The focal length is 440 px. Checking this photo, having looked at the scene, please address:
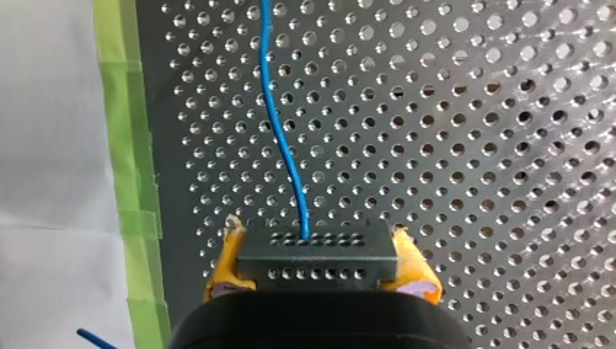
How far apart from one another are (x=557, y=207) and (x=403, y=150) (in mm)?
108

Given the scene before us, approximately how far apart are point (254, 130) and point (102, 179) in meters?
0.160

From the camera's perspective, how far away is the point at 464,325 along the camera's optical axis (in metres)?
0.337

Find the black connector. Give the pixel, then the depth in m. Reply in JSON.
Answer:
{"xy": [317, 255], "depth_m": 0.110}

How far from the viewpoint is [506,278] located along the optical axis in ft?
1.040

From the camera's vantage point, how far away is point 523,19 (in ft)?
0.878

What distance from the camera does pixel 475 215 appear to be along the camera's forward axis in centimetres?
31.0

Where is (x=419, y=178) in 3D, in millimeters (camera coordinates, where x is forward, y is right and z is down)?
(313, 78, -6)

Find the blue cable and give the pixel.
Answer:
(279, 138)

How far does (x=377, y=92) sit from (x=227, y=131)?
0.396 ft

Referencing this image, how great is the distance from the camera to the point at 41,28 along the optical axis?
14.63 inches

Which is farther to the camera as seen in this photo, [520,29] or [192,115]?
[192,115]

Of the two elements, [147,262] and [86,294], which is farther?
[86,294]

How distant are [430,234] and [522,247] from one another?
0.062m

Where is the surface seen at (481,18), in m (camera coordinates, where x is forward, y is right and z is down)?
(0.274, 0.107, -0.105)

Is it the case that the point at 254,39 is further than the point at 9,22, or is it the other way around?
the point at 9,22

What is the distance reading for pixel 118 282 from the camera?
424 mm

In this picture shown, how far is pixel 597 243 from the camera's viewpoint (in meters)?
0.293

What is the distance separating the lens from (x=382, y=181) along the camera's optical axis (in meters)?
0.321
